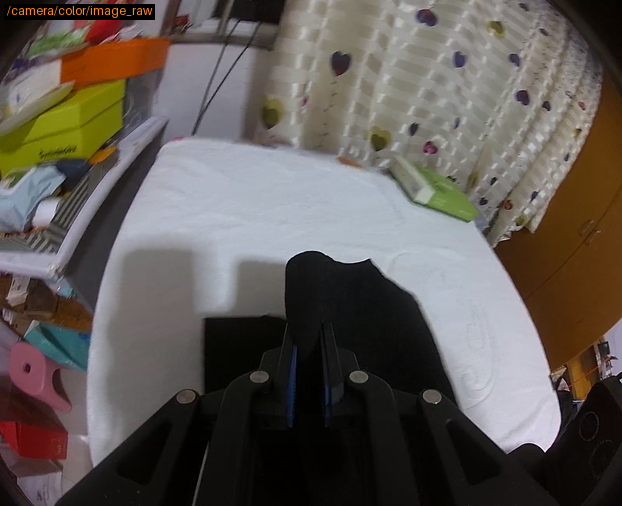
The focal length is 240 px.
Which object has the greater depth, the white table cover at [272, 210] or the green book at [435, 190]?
green book
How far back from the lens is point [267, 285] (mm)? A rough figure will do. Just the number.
221
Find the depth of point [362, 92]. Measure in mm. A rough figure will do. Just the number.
415
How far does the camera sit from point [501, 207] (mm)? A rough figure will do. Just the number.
791
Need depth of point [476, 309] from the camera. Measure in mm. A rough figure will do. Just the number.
314
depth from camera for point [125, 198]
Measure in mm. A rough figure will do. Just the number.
350
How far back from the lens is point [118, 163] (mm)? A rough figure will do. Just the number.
275
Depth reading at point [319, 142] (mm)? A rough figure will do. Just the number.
540
